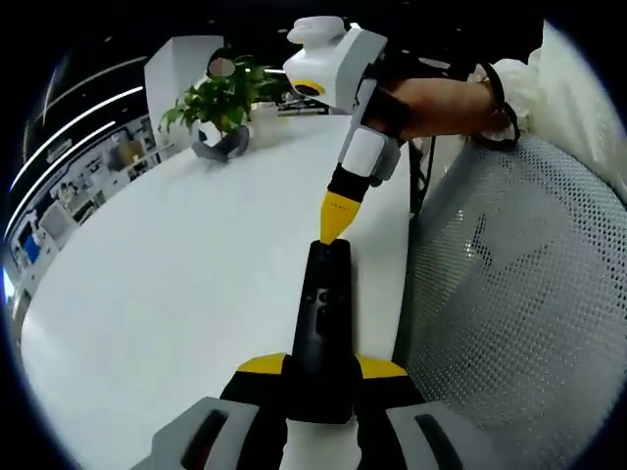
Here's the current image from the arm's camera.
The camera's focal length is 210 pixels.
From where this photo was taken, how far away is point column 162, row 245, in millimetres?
Roughly 226 millimetres from the viewpoint.
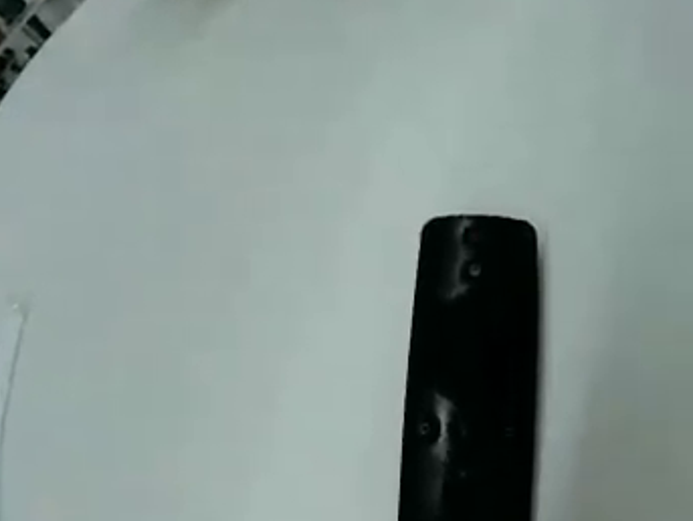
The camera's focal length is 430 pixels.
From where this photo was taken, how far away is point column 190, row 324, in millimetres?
Roughly 171 millimetres from the viewpoint.
